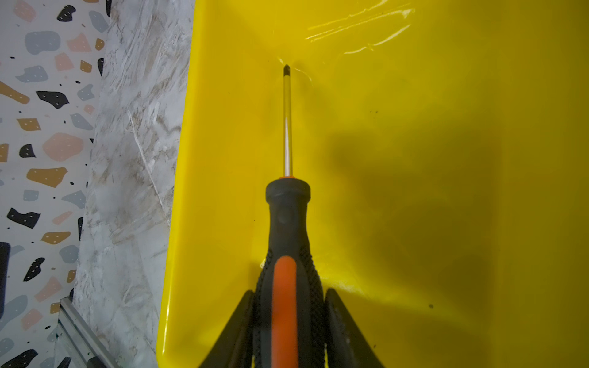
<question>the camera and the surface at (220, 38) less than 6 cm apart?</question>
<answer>No</answer>
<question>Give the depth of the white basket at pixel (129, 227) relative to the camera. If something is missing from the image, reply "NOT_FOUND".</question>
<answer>NOT_FOUND</answer>
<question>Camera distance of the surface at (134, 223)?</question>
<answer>I'd estimate 31.0 cm.</answer>
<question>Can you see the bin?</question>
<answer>Yes</answer>
